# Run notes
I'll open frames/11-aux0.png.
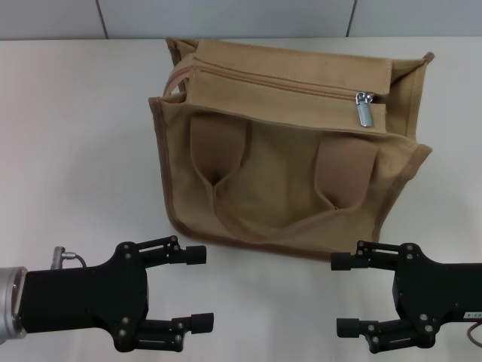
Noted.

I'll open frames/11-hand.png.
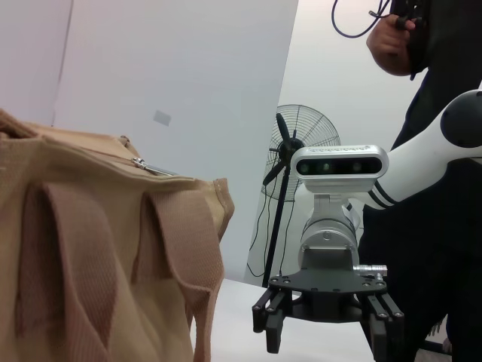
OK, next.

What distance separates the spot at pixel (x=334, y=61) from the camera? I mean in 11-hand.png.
approx. 7.2 feet
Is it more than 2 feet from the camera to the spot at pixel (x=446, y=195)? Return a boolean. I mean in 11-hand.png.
true
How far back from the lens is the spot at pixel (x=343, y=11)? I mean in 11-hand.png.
approx. 7.1 feet
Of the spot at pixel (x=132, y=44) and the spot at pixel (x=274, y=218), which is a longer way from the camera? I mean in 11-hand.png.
the spot at pixel (x=274, y=218)
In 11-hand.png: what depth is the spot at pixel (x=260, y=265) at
approx. 8.2 feet
